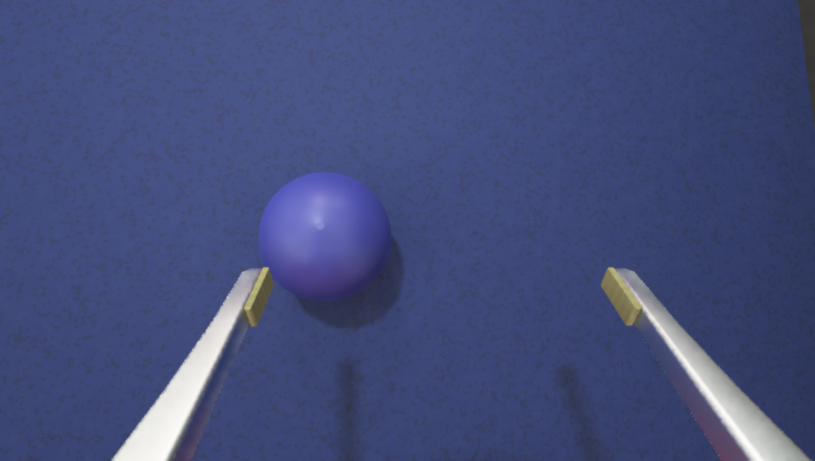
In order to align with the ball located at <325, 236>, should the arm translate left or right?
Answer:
left
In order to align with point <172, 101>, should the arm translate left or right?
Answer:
left
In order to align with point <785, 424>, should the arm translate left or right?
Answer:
right
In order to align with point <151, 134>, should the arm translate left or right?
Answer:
left
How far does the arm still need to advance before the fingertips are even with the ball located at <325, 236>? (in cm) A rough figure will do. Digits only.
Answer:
3
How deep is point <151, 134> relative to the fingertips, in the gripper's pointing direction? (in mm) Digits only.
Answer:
109
